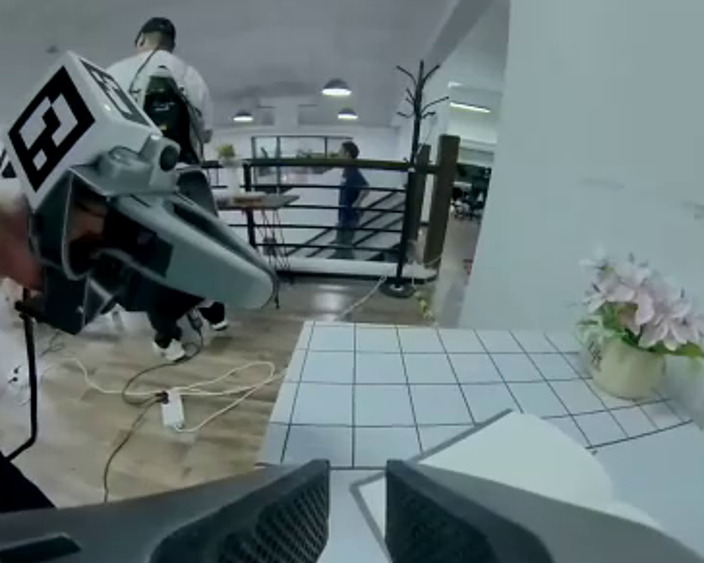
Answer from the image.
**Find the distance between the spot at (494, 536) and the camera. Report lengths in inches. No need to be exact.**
The camera is 2in from the spot at (494, 536).

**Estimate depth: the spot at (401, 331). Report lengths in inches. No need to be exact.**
It's roughly 18in from the lens.

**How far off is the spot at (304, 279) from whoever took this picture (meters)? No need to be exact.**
Approximately 2.67m.

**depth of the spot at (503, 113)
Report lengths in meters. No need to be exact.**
1.10m from the camera.

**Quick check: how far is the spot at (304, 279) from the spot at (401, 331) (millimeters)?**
Roughly 2271mm.

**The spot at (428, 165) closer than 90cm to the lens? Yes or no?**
no

